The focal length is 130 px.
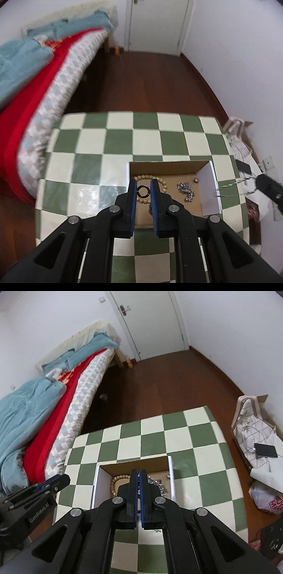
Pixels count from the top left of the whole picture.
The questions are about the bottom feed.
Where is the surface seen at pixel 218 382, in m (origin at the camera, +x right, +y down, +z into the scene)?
(0.799, -0.529, 1.153)

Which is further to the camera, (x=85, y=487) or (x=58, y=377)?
(x=58, y=377)

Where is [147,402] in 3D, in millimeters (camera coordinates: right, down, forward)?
(61, -282, 1247)

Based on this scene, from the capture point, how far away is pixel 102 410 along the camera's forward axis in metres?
1.400

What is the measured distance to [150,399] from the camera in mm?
1257

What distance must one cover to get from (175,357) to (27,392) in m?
1.935

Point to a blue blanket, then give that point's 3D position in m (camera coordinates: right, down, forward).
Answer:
[26,421], at (-0.695, -0.078, 0.588)

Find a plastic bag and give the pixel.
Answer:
[270, 500]

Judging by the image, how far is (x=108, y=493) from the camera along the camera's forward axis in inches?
12.64

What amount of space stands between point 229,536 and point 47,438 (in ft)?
2.350

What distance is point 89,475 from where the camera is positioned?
39.4 cm

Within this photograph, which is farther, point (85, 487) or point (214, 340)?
point (214, 340)

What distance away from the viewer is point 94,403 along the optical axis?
1.557 meters

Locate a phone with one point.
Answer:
[265, 451]

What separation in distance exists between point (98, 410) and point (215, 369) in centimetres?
143.7

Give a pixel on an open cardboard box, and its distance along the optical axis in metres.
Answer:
(104, 484), 0.316 metres

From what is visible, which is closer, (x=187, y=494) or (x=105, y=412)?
(x=187, y=494)

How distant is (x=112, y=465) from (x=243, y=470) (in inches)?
29.81

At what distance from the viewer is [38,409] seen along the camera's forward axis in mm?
645

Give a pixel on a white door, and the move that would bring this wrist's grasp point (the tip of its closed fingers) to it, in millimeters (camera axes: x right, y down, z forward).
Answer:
(150, 323), offset (148, -1688, 1403)

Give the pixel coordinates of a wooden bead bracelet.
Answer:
[115, 482]

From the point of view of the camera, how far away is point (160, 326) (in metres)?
1.571

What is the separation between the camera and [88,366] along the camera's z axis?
3.766 feet
